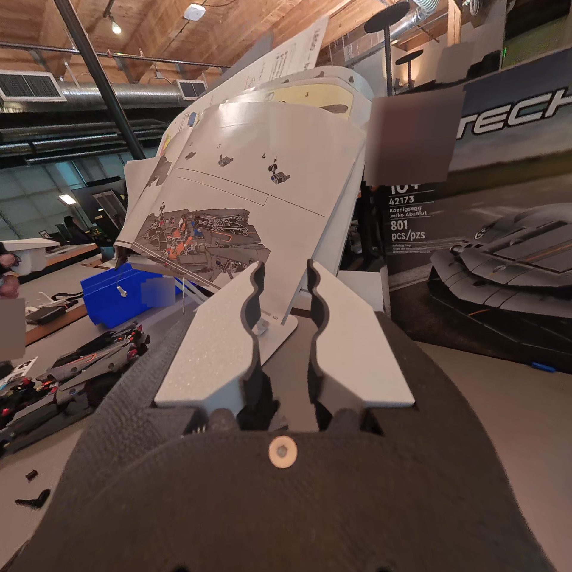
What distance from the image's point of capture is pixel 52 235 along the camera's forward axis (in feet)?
15.215

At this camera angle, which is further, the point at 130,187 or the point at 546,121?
the point at 130,187

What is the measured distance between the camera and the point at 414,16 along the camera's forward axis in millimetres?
4277

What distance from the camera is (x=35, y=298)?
0.989m

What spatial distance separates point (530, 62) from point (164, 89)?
6.179 metres

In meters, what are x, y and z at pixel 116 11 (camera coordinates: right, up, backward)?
(-2.404, 3.885, -3.400)

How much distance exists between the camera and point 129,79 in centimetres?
458.8

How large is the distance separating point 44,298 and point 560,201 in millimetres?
1157

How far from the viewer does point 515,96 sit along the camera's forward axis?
0.164 m

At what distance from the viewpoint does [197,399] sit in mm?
63

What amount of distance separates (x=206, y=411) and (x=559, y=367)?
0.338 meters

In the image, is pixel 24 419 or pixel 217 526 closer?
pixel 217 526

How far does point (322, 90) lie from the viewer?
216mm

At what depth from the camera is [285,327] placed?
16.12 inches

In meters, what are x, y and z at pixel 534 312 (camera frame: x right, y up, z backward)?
(0.230, -0.025, -0.222)

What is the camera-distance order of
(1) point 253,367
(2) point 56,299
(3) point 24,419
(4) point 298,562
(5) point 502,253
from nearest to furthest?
(4) point 298,562, (1) point 253,367, (5) point 502,253, (3) point 24,419, (2) point 56,299

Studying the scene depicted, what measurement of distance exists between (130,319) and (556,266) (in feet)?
2.501

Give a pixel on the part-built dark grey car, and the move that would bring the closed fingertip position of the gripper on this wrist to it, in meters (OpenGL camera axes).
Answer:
(71,371), offset (-0.313, -0.140, -0.197)
